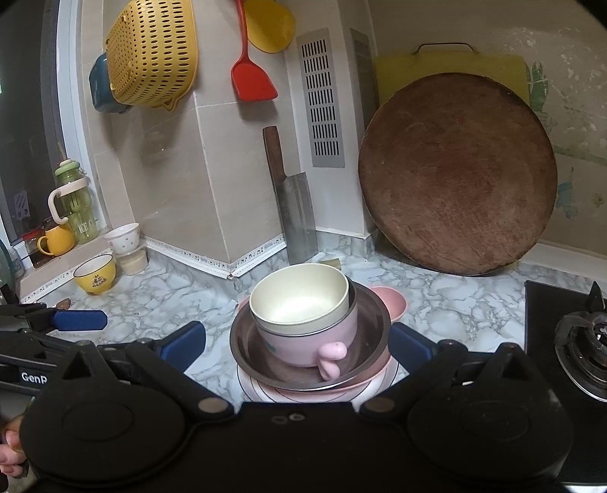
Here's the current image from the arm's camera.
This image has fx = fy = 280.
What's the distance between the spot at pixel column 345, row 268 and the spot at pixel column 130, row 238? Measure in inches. 21.9 in
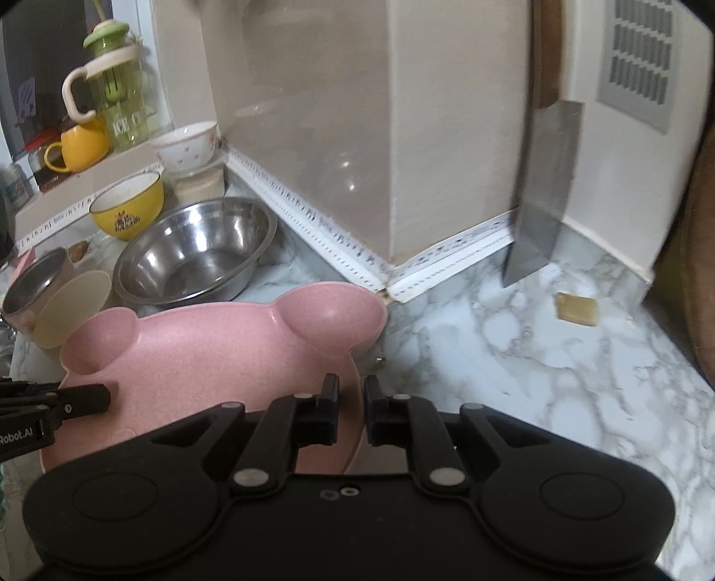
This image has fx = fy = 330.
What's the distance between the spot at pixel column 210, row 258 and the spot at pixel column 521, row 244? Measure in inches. 13.6 in
